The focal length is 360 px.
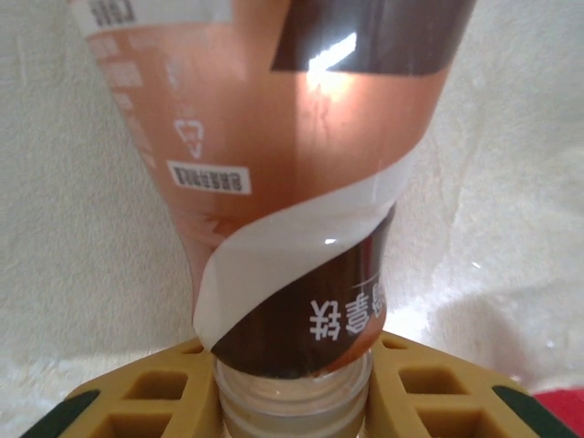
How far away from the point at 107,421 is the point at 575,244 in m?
0.127

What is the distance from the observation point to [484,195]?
0.099m

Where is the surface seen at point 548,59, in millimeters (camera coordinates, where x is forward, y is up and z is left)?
(92, 41, -68)

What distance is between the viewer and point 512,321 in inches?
4.29

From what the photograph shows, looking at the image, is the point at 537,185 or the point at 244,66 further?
the point at 537,185

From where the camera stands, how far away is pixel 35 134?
8.5cm

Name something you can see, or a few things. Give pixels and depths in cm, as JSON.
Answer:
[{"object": "brown bottle", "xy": [301, 182], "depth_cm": 4.7}]

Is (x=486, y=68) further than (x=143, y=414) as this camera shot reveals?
Yes

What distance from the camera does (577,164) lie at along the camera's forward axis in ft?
0.325

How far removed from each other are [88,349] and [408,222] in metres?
0.096

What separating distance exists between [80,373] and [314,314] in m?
0.082

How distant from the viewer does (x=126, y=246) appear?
0.093 meters

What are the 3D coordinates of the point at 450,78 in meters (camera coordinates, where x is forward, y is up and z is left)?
(0.091, 0.035, -0.042)

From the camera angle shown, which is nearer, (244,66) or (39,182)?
(244,66)

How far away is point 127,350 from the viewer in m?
0.099

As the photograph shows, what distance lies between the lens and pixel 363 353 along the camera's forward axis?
63 millimetres

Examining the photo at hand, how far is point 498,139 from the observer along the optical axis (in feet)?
0.313

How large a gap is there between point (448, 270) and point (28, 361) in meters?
0.121
